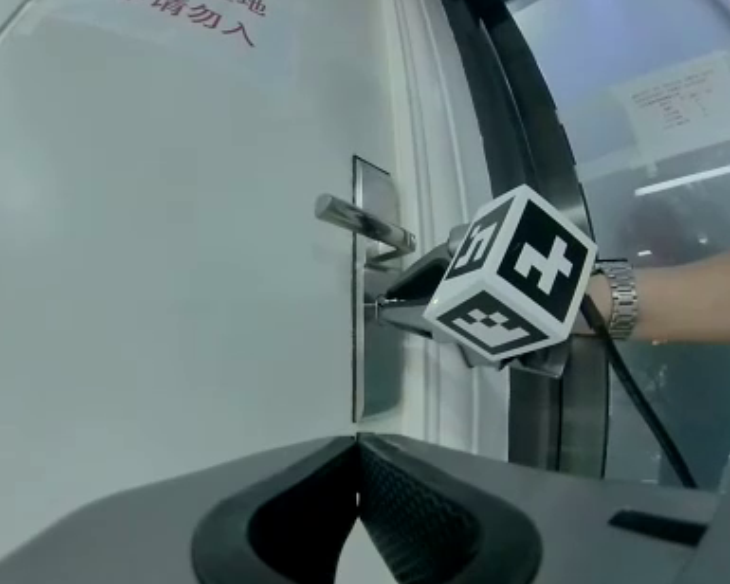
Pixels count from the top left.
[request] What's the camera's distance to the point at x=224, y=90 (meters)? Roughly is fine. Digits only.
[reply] 0.25
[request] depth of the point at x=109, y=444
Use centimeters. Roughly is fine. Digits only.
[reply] 15
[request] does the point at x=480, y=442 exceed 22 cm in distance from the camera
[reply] yes
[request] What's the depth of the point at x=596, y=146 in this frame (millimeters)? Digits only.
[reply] 546
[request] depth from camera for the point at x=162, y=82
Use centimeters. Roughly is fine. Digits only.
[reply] 20
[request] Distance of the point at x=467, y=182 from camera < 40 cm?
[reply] no
